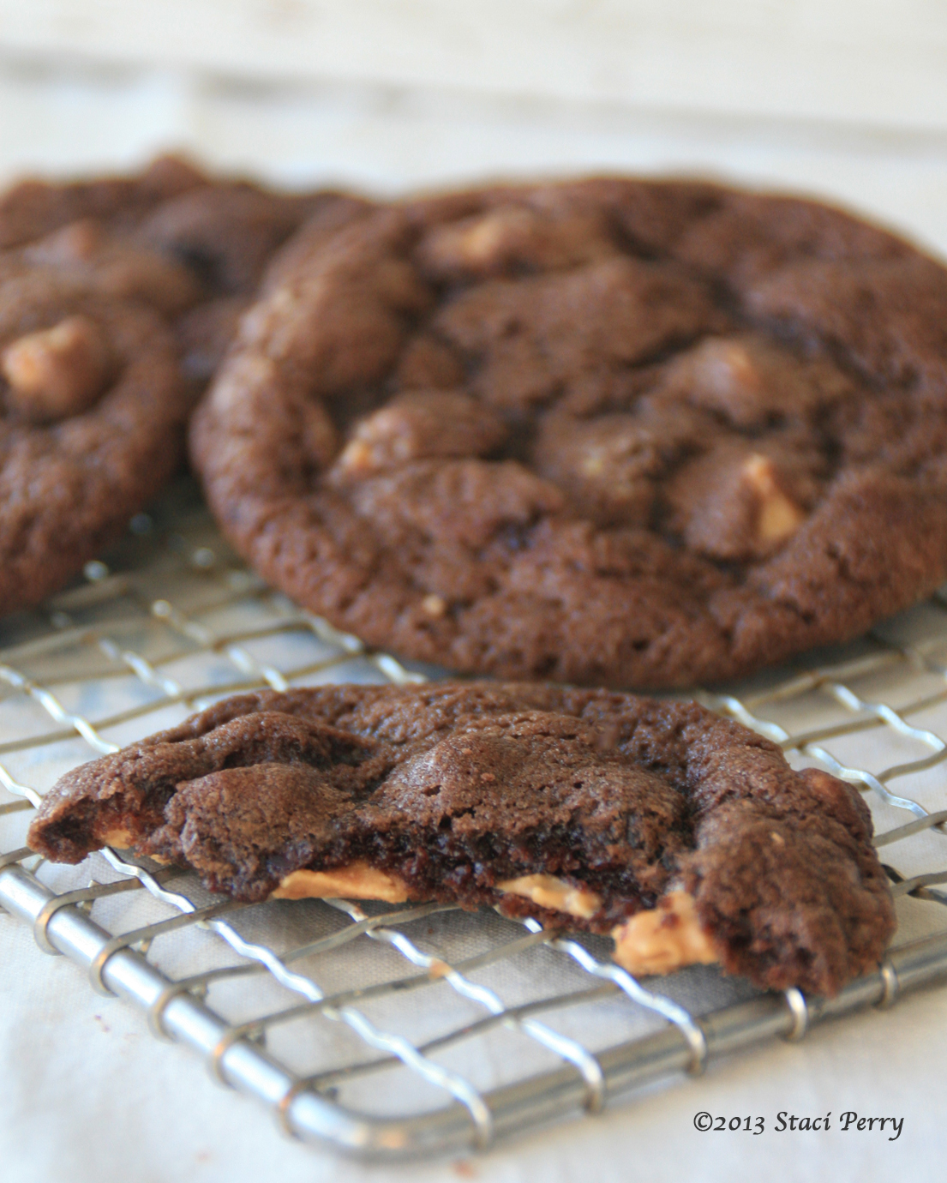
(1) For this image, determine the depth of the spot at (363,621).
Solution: 21.0 centimetres.
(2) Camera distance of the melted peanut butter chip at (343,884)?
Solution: 16.8 centimetres.
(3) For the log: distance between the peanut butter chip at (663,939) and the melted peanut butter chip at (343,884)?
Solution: 3.1 centimetres.
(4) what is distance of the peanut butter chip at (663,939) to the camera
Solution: 16.0 centimetres.
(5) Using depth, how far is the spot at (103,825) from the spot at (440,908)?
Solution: 3.3 centimetres.
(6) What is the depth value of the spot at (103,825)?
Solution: 17.0 centimetres.
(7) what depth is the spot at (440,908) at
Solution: 16.9 centimetres.
